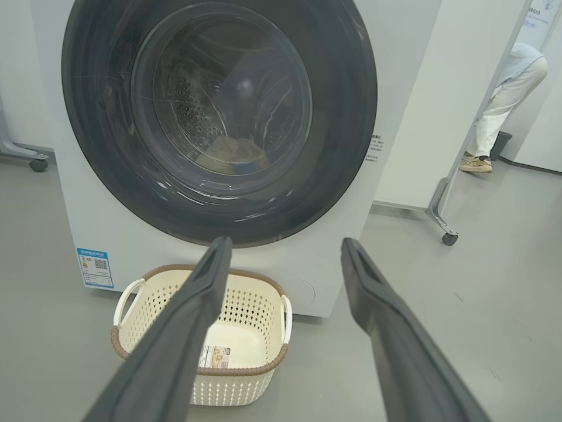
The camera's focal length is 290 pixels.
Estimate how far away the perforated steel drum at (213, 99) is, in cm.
46.2
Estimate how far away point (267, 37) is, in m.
0.410
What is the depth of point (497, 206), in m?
1.702
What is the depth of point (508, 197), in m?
1.921
